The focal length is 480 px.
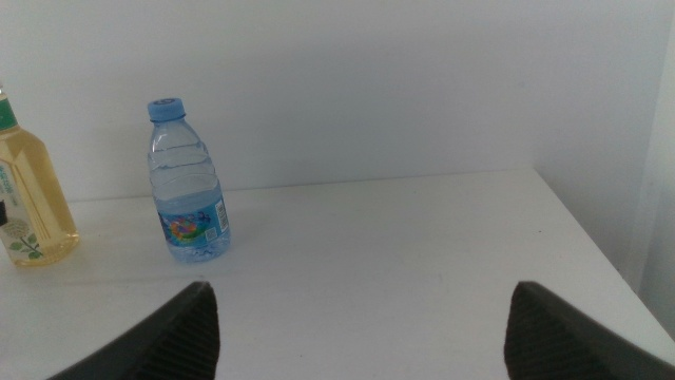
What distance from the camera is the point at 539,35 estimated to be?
56.6 cm

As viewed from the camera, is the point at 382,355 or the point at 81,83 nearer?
the point at 382,355

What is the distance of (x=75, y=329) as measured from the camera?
0.420 m

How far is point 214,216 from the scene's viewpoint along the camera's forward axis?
49.6 cm

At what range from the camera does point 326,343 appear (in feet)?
1.233

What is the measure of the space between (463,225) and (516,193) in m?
0.107

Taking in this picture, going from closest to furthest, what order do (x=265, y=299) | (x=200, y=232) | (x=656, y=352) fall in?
(x=656, y=352)
(x=265, y=299)
(x=200, y=232)

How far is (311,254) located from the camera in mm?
500

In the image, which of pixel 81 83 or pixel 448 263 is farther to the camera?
pixel 81 83

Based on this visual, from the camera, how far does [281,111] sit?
0.618 m

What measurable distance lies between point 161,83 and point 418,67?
1.059 ft

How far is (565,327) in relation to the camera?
0.091 meters

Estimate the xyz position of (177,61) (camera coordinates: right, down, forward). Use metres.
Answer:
(-0.189, -0.162, 0.594)

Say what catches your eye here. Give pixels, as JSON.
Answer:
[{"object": "water bottle", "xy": [189, 185]}]

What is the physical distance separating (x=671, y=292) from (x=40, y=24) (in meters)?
0.850

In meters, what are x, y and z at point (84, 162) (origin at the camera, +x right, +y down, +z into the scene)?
(-0.338, -0.042, 0.660)

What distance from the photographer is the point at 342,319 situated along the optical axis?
15.74 inches

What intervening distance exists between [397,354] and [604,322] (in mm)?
163
